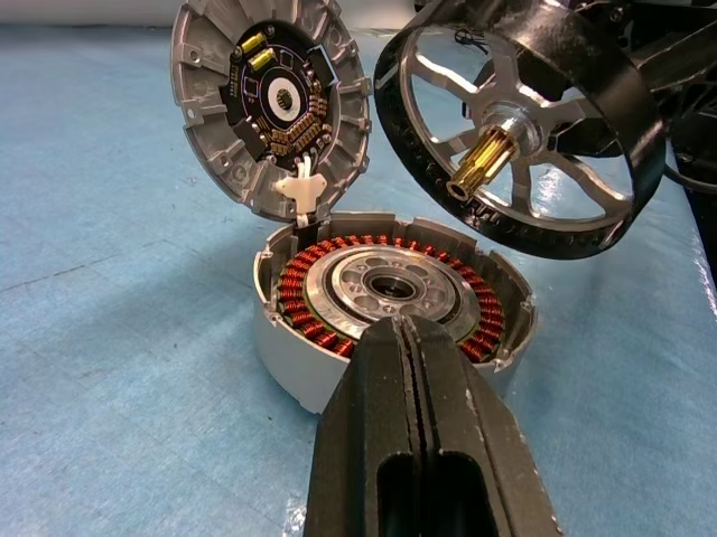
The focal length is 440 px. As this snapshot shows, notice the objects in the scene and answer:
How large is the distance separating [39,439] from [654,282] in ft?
0.94

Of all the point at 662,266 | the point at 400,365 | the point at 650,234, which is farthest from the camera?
the point at 650,234

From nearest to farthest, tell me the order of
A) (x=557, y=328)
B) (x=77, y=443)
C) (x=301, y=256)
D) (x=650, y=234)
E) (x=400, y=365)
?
1. (x=400, y=365)
2. (x=77, y=443)
3. (x=301, y=256)
4. (x=557, y=328)
5. (x=650, y=234)

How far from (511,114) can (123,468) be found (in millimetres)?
147

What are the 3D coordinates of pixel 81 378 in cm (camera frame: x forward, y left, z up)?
(13.6, 8.6, -3.2)

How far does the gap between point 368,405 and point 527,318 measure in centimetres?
9.5

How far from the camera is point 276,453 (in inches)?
5.00

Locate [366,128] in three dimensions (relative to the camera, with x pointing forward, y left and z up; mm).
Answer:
(195, -3, 66)

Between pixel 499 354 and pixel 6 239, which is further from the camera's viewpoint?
pixel 6 239

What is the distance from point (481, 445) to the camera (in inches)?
2.46

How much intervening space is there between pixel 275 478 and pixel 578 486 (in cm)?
9.1

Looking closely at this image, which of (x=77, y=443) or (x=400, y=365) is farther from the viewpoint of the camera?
(x=77, y=443)

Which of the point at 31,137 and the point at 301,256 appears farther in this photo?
the point at 31,137

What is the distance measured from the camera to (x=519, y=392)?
0.531 feet

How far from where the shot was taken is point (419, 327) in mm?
89

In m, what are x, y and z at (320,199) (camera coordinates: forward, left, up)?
(0.180, 0.016, 0.031)

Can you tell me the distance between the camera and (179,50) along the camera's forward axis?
130 millimetres

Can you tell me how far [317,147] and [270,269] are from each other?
5.9cm

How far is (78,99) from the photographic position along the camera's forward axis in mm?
343

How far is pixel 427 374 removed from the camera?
7.3cm

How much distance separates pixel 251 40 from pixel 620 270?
0.738 ft

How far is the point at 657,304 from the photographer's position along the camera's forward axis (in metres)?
0.23

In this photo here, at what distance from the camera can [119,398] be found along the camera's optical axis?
0.13 m
